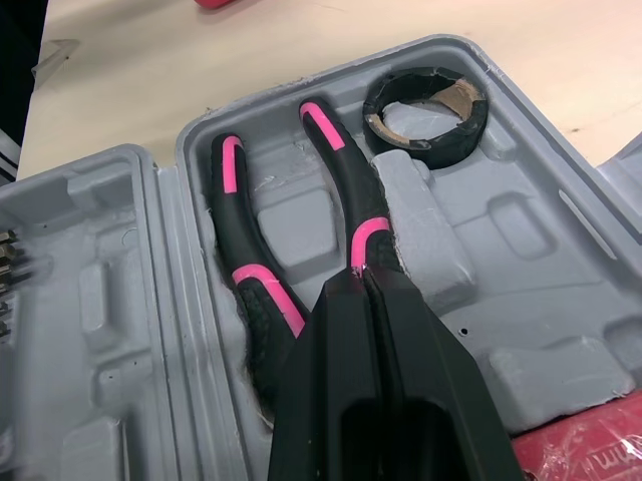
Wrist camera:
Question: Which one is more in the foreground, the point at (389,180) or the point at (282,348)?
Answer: the point at (282,348)

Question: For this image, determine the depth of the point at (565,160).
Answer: around 0.117 m

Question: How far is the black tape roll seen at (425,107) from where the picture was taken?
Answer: around 0.143 m

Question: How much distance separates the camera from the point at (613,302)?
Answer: around 0.100 m

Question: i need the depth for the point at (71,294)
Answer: around 0.133 m

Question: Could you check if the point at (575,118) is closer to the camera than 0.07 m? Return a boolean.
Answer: false

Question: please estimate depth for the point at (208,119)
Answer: around 0.148 m

